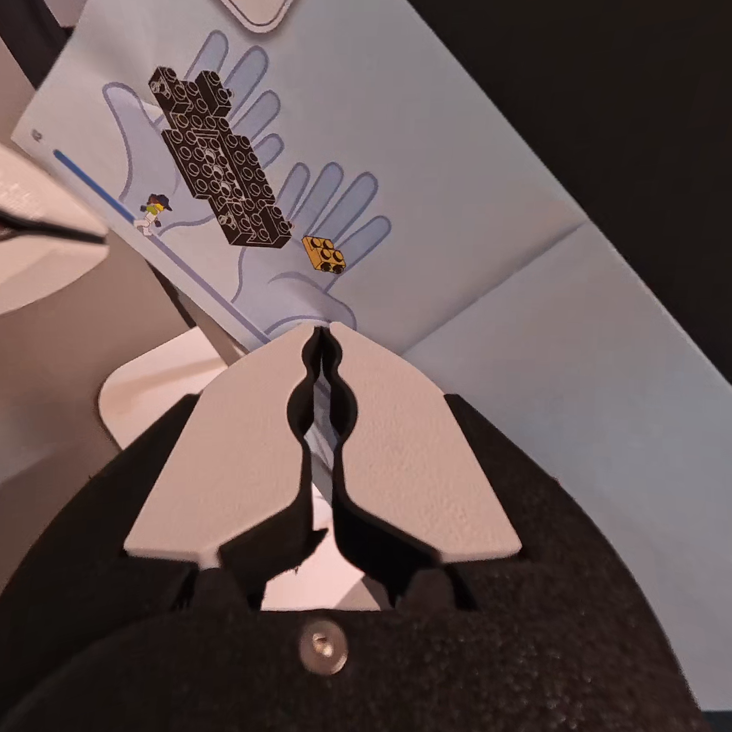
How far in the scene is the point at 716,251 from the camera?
0.090 m

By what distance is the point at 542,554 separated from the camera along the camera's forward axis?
6.7cm

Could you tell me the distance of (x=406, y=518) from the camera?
70 mm

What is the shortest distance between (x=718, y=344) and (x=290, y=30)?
0.400 ft

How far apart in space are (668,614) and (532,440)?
0.059 meters

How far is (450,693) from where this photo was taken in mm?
48

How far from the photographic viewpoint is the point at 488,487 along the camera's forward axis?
77 mm

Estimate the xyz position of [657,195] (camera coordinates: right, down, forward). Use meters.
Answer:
(0.058, -0.035, 0.090)

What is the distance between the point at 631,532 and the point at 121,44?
19.2 centimetres

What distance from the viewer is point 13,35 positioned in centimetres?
29.6

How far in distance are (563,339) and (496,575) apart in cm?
6.4

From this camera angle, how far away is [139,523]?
0.065 metres

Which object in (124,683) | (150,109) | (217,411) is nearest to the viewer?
(124,683)

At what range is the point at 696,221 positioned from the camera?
90 millimetres

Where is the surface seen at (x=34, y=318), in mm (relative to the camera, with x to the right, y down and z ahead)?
(-225, -32, 258)

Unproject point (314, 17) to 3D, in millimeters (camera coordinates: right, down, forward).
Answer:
(-13, -85, 97)

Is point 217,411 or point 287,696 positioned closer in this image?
point 287,696

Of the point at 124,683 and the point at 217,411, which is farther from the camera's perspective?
the point at 217,411

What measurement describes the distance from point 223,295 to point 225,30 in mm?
72

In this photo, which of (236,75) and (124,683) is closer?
(124,683)

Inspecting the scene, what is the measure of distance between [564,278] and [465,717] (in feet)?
0.288

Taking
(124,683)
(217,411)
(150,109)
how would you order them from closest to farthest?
(124,683)
(217,411)
(150,109)

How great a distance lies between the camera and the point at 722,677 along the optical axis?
4.98 inches
